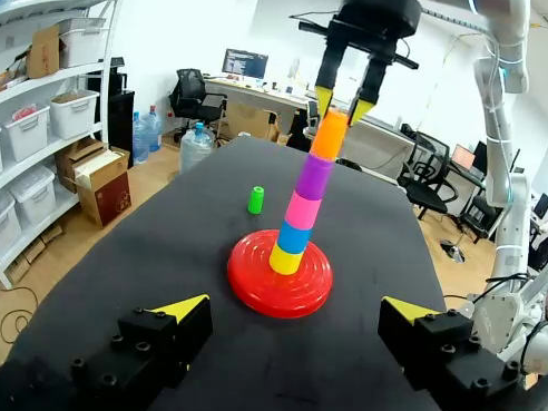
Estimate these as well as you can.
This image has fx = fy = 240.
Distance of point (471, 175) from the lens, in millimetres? 1664 millimetres.
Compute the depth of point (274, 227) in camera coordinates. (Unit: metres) 0.482 metres.
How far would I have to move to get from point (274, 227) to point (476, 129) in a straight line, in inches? 143.4 inches.
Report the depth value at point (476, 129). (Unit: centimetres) 234.3 centimetres.
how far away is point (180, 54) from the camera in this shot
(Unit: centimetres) 252.4 centimetres.
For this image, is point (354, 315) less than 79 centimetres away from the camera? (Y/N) Y.
